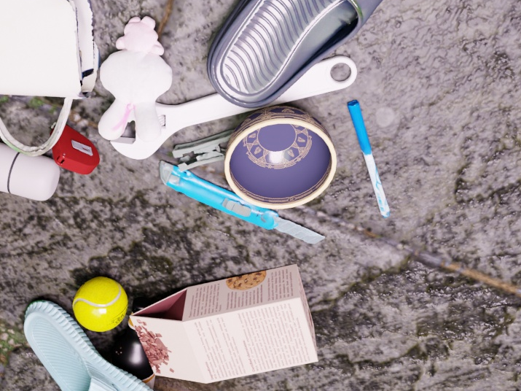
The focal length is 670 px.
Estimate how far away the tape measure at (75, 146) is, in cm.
72.9
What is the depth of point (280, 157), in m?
0.661
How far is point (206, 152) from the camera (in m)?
0.716
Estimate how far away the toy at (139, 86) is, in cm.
67.9
